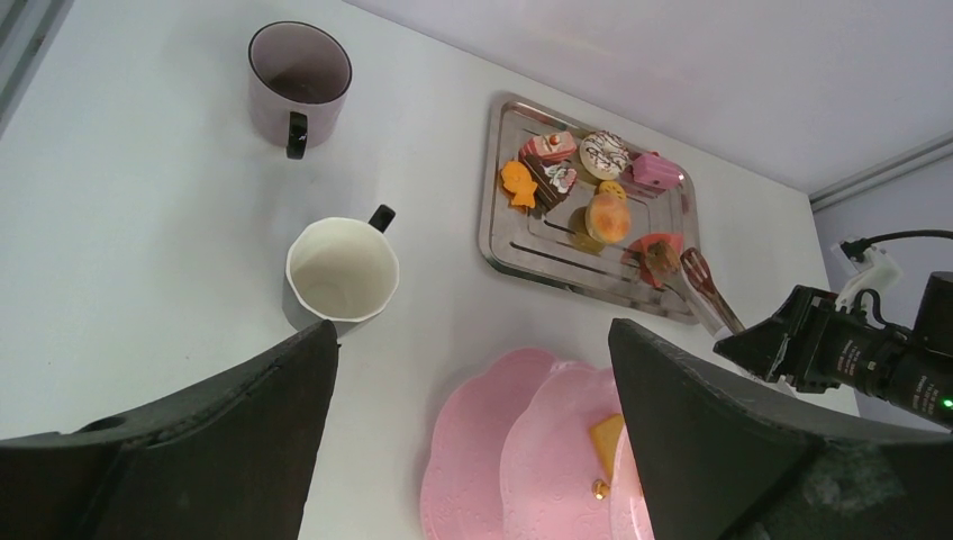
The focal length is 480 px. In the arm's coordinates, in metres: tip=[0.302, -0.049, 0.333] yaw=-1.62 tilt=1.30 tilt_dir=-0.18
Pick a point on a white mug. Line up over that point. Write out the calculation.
White mug: at (342, 269)
Where the gripper would land: (321, 423)
Error right in the image ~ -0.003 m
Error up in the image ~ 0.129 m
Image right, in the arm's axes = (cos(yaw), sin(yaw)) = (cos(-1.62), sin(-1.62)) = (-0.049, -0.999)
Image up, in the arm's axes = (-sin(yaw), cos(yaw)) = (0.999, -0.049)
Move = error right * image right + error up * image up = -0.003 * (-0.049, -0.999) + 0.129 * (0.999, -0.049) = (0.129, -0.003) m
Target = tip + move = (0.302, -0.049) + (0.129, -0.003) = (0.431, -0.052) m
Distance to move = sqrt(0.129**2 + (-0.003)**2) = 0.129 m
Lined up before the move (within 0.02 m)? 0.129 >= 0.02, so no
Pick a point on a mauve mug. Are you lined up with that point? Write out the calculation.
Mauve mug: at (299, 61)
Where the gripper would land: (321, 423)
Error right in the image ~ -0.070 m
Error up in the image ~ 0.338 m
Image right, in the arm's axes = (cos(yaw), sin(yaw)) = (cos(-1.62), sin(-1.62)) = (-0.049, -0.999)
Image up, in the arm's axes = (-sin(yaw), cos(yaw)) = (0.999, -0.049)
Move = error right * image right + error up * image up = -0.070 * (-0.049, -0.999) + 0.338 * (0.999, -0.049) = (0.341, 0.053) m
Target = tip + move = (0.302, -0.049) + (0.341, 0.053) = (0.643, 0.004) m
Distance to move = sqrt(0.341**2 + 0.053**2) = 0.345 m
Lined up (within 0.02 m)? 0.345 >= 0.02, so no
